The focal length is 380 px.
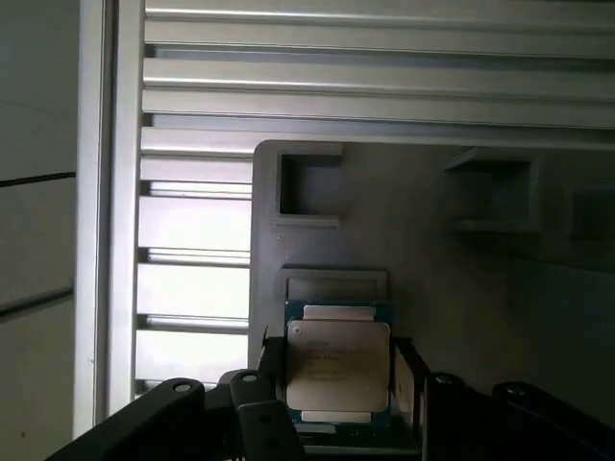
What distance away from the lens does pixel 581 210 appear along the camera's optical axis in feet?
0.67

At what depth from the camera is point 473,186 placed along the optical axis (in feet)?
0.69

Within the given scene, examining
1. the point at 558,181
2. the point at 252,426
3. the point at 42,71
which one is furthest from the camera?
the point at 42,71

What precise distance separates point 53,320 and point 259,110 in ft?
3.75

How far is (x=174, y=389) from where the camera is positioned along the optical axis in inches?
4.09

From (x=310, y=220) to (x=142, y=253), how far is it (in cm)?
11.3

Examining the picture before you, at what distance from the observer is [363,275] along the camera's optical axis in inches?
8.00

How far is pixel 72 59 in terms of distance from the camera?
1.04 m

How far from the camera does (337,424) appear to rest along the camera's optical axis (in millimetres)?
159

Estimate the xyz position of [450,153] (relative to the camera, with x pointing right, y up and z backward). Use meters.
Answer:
(0.079, 0.046, -0.211)

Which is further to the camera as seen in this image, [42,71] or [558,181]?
[42,71]

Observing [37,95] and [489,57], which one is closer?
[489,57]

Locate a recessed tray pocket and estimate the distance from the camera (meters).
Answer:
(335, 285), 0.204 meters

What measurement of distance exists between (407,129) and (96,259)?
0.20 meters

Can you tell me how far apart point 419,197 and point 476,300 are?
6.7 cm

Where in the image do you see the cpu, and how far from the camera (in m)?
(337, 365), 0.155 m

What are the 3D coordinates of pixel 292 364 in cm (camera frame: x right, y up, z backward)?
(-0.6, -5.3, -15.5)

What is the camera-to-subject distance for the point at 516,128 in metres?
0.22

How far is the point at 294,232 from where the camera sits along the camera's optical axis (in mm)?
214
